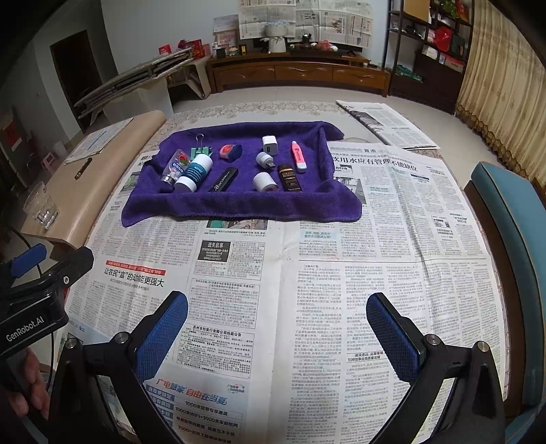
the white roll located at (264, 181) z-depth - 0.290 meters
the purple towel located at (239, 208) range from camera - 0.283 meters
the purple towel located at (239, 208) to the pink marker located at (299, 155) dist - 0.147 meters
